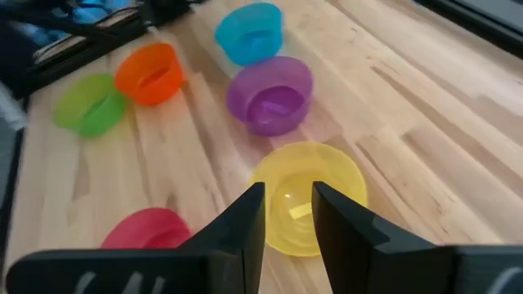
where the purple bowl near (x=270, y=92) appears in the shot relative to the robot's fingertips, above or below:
above
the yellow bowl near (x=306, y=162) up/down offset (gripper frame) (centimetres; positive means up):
-7
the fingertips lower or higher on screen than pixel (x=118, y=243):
higher
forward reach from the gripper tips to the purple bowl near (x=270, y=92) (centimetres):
31
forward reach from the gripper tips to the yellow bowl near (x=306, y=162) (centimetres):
20
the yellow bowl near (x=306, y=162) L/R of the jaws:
right
